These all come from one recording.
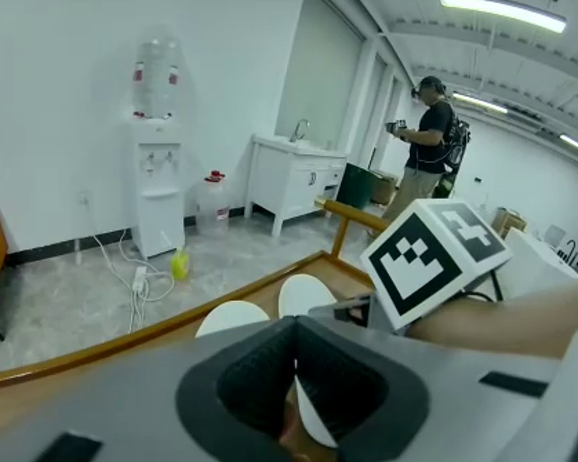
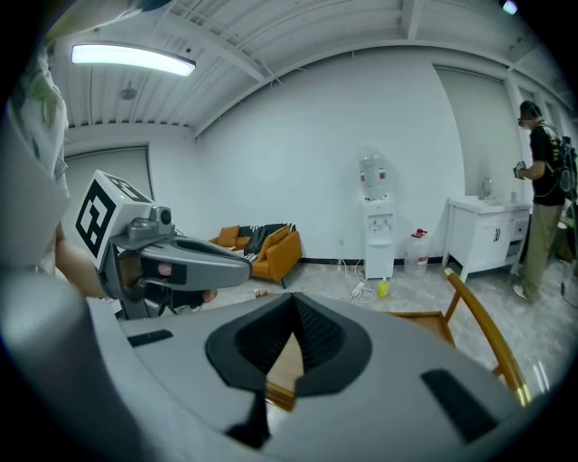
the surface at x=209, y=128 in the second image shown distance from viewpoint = 2.04 m
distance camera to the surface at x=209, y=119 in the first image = 1.32 m
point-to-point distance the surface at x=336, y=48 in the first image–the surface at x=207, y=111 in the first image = 1.89 m
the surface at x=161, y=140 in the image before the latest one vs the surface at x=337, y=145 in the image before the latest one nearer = the surface at x=161, y=140 in the image before the latest one
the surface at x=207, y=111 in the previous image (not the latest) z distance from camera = 1.28 m
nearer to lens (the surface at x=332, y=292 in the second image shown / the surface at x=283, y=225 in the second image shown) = the surface at x=332, y=292 in the second image shown
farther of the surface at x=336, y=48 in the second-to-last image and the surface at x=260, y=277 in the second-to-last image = the surface at x=336, y=48 in the second-to-last image
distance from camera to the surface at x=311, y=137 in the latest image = 1.42 m
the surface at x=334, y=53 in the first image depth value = 1.96 m
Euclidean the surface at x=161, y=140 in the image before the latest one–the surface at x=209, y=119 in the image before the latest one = 0.50 m
